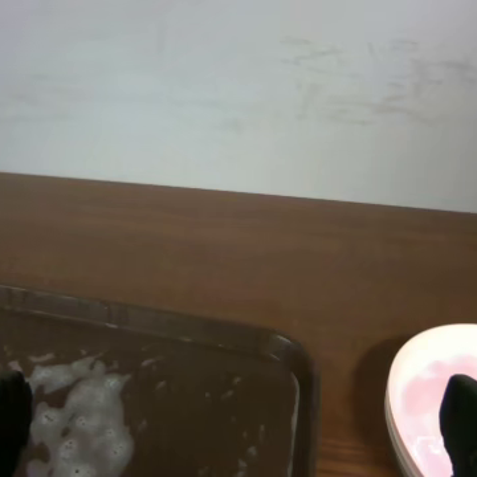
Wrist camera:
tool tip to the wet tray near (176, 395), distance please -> Approximately 0.227 meters
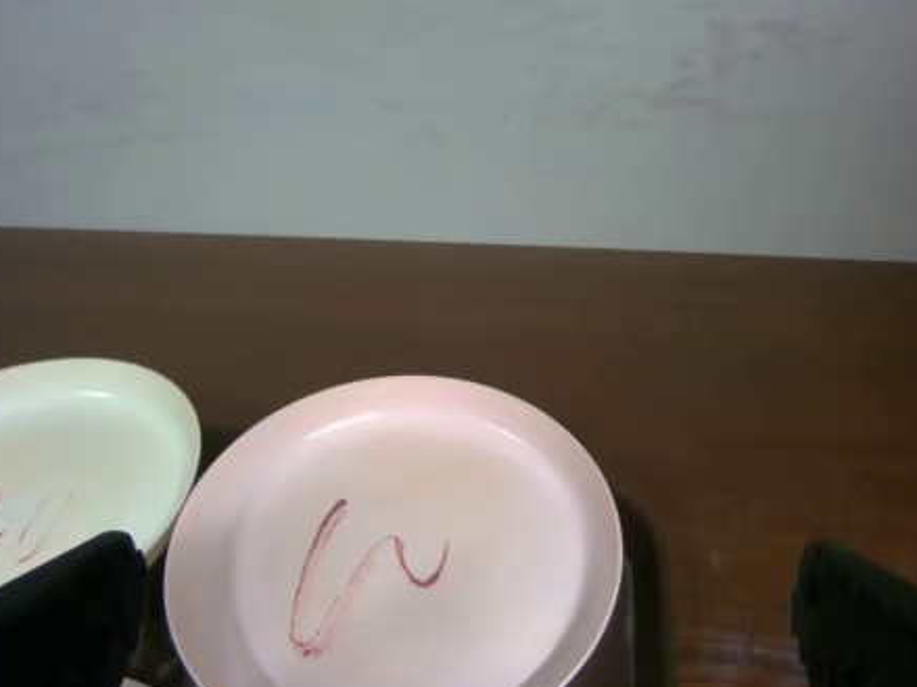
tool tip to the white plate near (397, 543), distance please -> Approximately 0.209 meters
